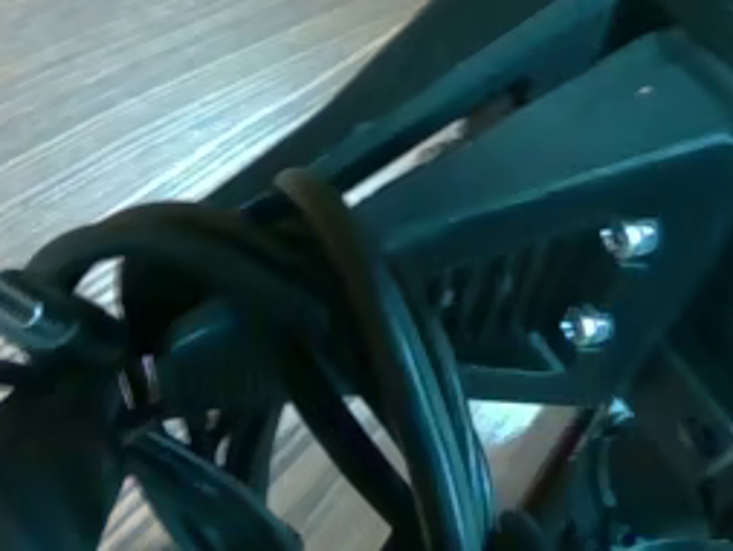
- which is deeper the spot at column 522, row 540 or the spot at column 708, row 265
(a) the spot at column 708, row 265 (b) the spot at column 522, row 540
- a
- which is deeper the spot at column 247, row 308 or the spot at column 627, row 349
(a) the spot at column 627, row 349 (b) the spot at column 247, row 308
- a
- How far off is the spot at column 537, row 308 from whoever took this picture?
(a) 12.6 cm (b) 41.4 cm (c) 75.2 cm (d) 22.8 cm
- a
